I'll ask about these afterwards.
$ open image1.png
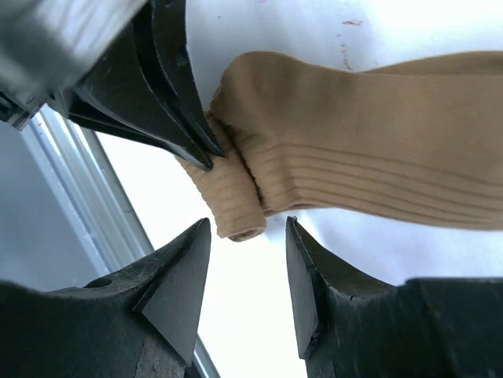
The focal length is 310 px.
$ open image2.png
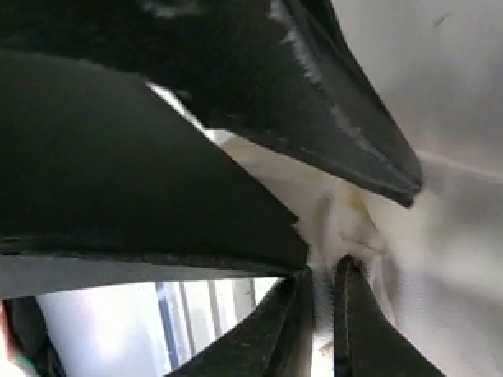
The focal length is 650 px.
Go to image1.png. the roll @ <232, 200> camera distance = 0.183 m
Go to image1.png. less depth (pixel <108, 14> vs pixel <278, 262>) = pixel <108, 14>
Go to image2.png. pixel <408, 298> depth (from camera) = 0.144 m
